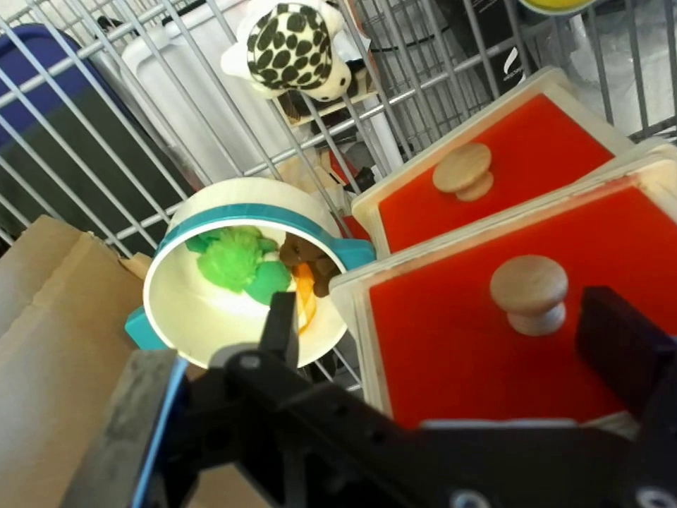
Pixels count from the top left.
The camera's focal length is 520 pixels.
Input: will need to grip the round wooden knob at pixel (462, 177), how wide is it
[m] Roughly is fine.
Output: 0.03 m.
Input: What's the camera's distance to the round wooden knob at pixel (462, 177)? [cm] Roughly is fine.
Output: 27 cm.
